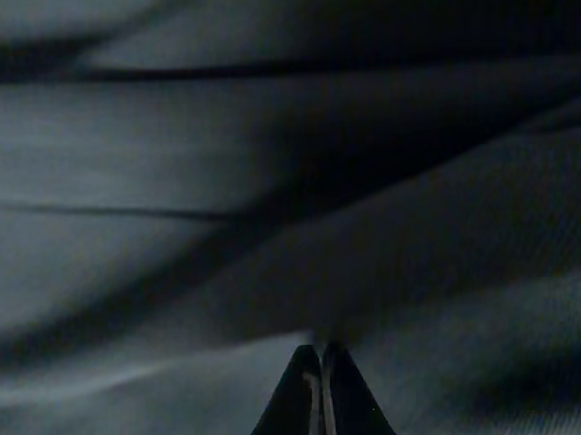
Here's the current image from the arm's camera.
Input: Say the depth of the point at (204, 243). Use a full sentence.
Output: From the viewpoint of this photo, the point at (204, 243) is 10.2 cm away.
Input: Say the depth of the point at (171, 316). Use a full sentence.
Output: From the viewpoint of this photo, the point at (171, 316) is 10.7 cm away.
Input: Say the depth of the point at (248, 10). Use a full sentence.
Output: From the viewpoint of this photo, the point at (248, 10) is 8.9 cm away.
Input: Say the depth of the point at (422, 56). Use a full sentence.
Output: From the viewpoint of this photo, the point at (422, 56) is 8.4 cm away.
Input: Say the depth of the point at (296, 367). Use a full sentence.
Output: From the viewpoint of this photo, the point at (296, 367) is 8.2 cm away.
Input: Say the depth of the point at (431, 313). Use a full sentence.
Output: From the viewpoint of this photo, the point at (431, 313) is 9.3 cm away.
